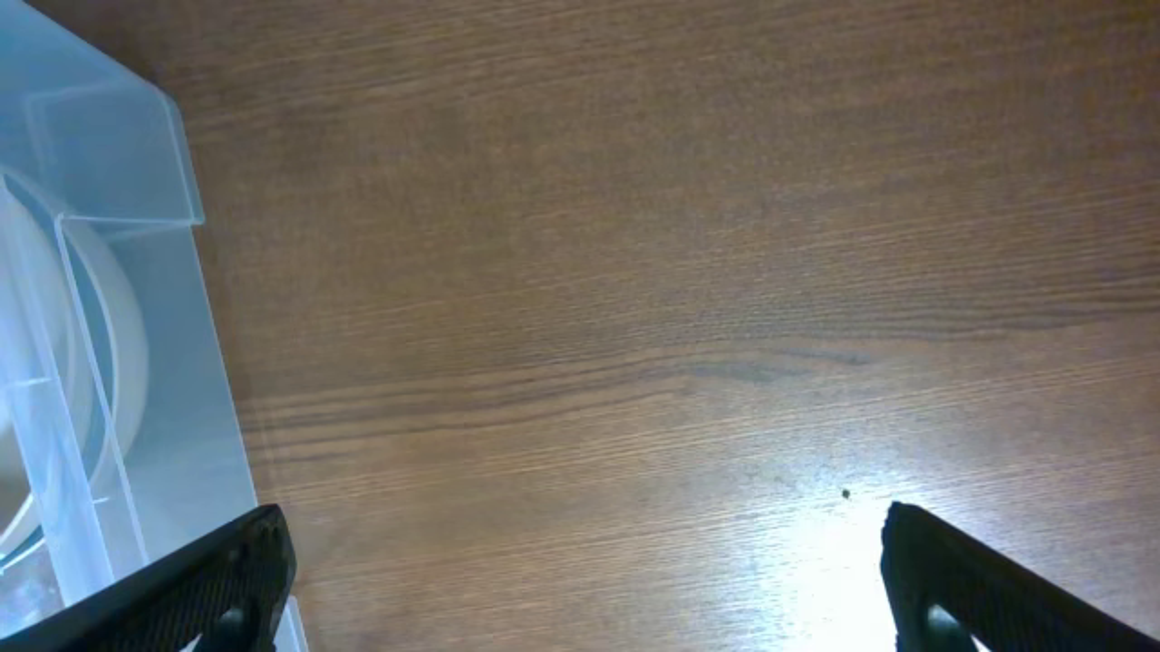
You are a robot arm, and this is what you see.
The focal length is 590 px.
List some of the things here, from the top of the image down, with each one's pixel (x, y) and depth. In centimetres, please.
white round plate: [116, 299], 25.9 cm
clear plastic container: [120, 435], 26.4 cm

